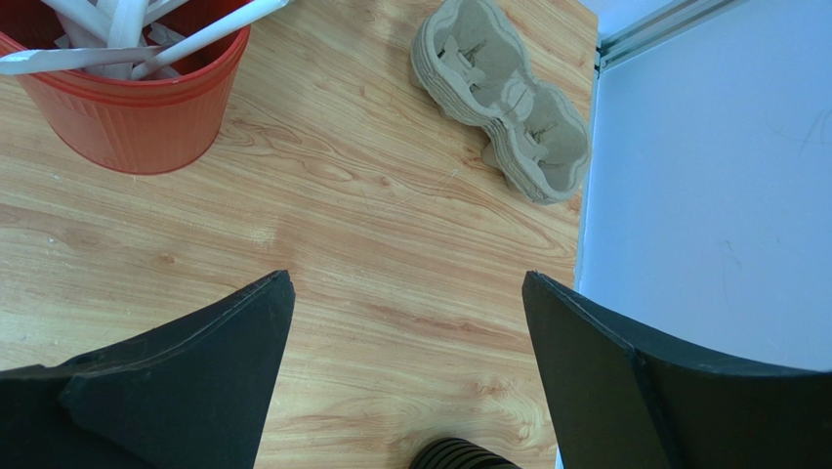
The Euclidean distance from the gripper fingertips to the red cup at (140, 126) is 0.151 m.
